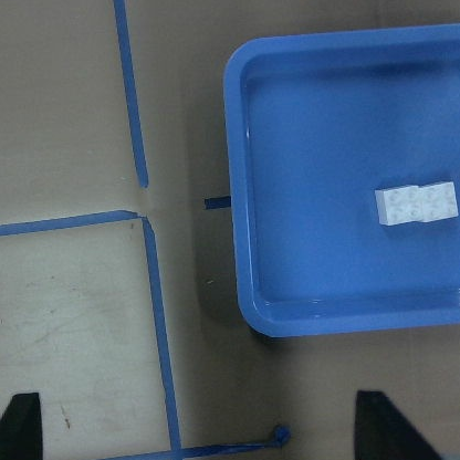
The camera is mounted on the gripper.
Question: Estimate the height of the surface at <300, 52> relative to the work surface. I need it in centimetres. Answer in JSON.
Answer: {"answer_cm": 3}

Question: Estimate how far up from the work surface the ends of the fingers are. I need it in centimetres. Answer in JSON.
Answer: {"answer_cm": 33}

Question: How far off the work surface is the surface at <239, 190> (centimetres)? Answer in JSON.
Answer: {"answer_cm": 3}

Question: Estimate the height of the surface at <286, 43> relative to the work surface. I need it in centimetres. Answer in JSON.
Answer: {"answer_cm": 3}

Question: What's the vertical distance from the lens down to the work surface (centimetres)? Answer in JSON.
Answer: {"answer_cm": 48}

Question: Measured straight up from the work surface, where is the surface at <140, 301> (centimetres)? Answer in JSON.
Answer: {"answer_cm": 0}

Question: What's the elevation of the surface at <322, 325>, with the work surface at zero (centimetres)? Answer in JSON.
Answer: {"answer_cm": 3}

